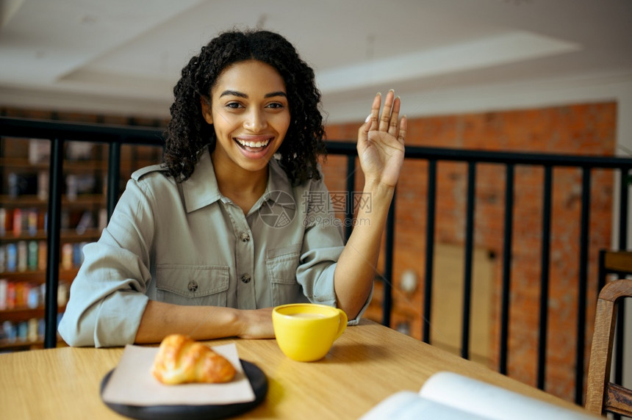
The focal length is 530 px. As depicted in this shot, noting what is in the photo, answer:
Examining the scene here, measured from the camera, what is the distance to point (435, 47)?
4.77 meters

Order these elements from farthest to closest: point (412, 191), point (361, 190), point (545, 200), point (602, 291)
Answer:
1. point (412, 191)
2. point (545, 200)
3. point (361, 190)
4. point (602, 291)

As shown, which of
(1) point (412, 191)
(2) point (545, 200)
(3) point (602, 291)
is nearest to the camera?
(3) point (602, 291)

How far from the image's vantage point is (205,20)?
165 inches

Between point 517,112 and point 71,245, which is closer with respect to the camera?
point 517,112

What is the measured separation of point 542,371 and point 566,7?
1.98 m

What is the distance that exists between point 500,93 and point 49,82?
5.14 metres

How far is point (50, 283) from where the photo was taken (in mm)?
1086

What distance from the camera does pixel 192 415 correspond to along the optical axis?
50 cm

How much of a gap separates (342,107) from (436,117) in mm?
1625

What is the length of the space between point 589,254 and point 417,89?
7.85ft

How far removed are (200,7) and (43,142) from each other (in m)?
3.69

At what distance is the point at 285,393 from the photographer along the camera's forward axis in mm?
580

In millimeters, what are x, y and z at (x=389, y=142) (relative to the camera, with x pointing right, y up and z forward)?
(140, 129, 1007)

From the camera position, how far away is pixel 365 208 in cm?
100

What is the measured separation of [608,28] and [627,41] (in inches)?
14.4

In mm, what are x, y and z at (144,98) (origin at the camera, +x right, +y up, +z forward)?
(-2417, 1579, 7500)

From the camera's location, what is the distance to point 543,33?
3154mm

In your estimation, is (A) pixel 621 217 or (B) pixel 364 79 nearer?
(A) pixel 621 217

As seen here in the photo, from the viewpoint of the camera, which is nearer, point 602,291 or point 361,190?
point 602,291

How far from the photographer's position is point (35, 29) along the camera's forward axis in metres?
4.00

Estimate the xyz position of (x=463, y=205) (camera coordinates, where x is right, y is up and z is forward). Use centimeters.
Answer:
(154, 5, 555)

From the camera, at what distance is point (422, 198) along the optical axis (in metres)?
5.96
